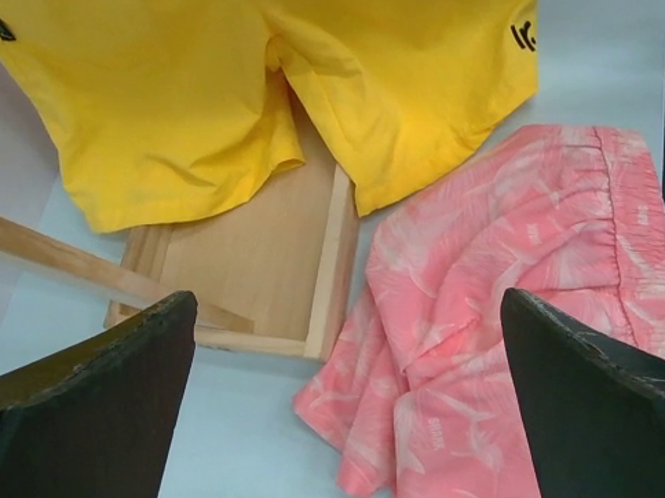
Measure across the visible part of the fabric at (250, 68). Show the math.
Physical size: about 52.5 cm
Edge pixels: (7, 68), (534, 68)
Apparent size = 534 - 7 = 527 px
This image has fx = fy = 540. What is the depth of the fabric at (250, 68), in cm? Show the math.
Distance = focal length * physical size / apparent size = 540 * 52.5 / 527 = 53.8 cm
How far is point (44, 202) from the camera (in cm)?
69.2
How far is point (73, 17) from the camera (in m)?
0.488
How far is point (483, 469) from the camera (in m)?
0.400
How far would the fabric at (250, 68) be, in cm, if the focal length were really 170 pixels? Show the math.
Distance = focal length * physical size / apparent size = 170 * 52.5 / 527 = 16.9 cm
